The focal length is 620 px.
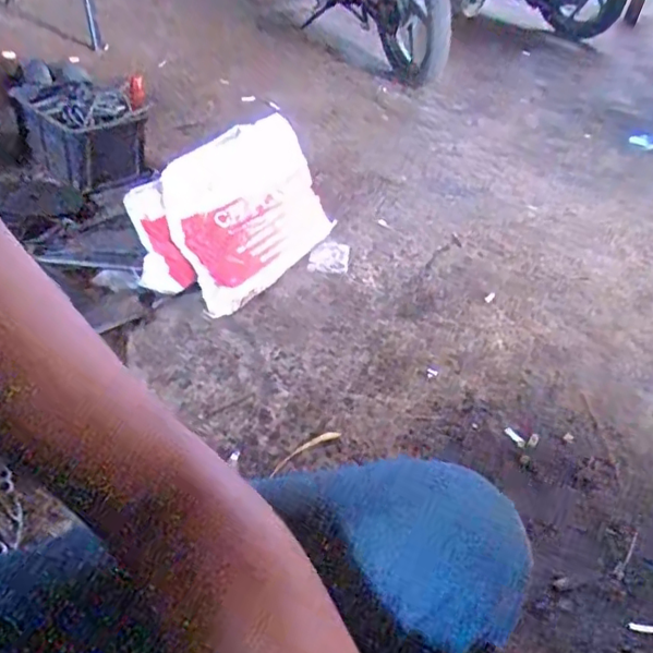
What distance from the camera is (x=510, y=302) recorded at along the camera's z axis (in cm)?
142.6

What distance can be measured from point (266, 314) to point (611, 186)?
141.8 cm

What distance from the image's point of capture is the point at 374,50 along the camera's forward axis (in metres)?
2.65

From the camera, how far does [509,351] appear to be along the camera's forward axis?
4.198 ft

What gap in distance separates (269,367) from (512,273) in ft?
2.29

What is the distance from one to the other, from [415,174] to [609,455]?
1036 millimetres

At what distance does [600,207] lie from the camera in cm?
191.3

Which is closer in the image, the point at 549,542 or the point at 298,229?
the point at 549,542

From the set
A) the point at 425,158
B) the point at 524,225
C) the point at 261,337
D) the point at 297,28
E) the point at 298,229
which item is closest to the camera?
the point at 261,337

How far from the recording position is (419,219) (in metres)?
1.64

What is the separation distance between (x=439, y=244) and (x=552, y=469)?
0.69 metres

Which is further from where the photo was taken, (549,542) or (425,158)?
(425,158)

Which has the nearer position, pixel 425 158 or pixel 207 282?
pixel 207 282

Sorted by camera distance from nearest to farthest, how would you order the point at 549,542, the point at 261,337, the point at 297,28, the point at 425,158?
the point at 549,542 < the point at 261,337 < the point at 425,158 < the point at 297,28

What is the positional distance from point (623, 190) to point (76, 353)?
2.12 meters

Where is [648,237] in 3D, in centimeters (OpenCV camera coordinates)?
(89.5, -24.9, 172.9)

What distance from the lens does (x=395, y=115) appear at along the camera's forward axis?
2.27 metres

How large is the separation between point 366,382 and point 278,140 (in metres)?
0.64

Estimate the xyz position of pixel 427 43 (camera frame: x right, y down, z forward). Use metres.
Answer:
(0.392, -1.096, 2.392)

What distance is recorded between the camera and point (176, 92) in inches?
93.25

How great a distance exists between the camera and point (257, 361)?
1169 millimetres

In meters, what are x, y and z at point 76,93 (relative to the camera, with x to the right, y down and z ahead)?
(-0.629, -0.588, 1.559)

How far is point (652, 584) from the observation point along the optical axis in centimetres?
91.5
